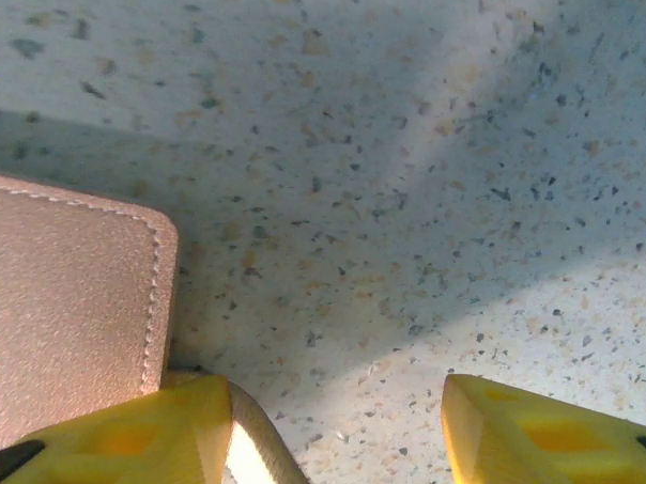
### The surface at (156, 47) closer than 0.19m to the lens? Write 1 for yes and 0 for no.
1

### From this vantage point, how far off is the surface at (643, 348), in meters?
0.115m

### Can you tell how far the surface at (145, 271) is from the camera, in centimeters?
8.5cm

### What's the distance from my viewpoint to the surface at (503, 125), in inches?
3.5in

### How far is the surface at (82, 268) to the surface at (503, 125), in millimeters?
91mm

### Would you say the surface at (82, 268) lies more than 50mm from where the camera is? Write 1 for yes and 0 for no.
1

